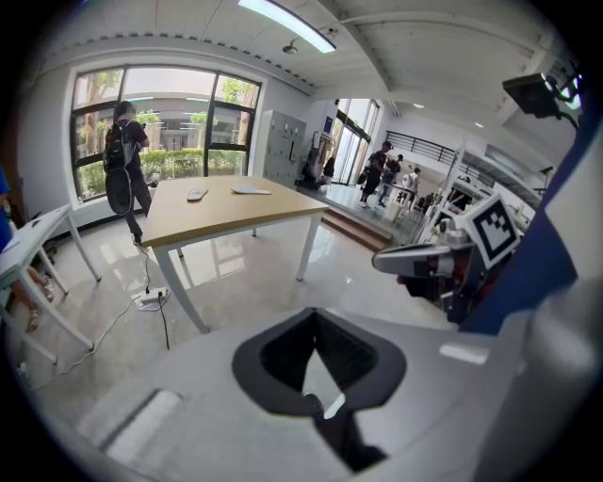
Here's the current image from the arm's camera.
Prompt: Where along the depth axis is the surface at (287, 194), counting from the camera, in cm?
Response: 100.4cm

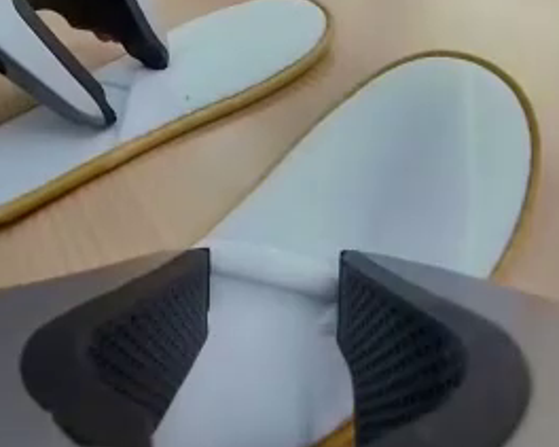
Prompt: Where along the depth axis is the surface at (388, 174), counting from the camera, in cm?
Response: 13.3cm

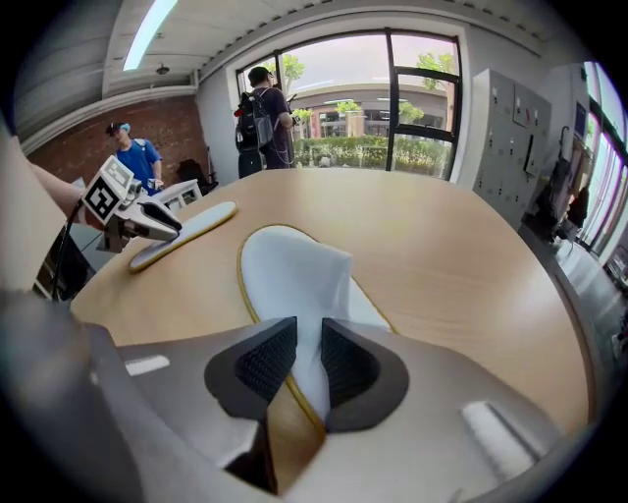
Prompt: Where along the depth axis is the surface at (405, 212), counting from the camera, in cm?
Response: 25.0cm

